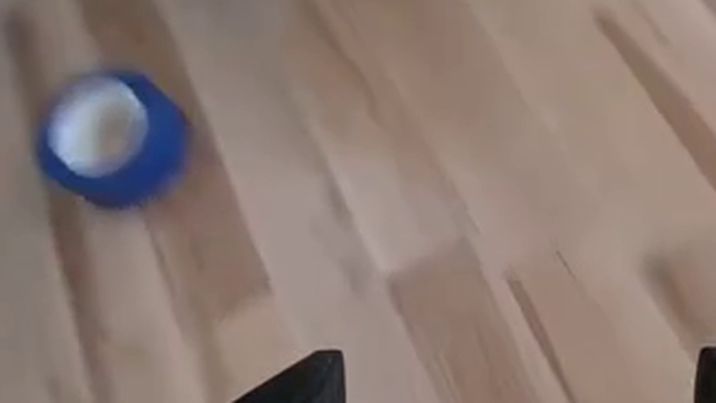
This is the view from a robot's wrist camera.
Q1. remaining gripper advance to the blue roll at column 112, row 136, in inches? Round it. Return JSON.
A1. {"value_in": 10}

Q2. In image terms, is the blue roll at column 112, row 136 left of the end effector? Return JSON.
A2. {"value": true}

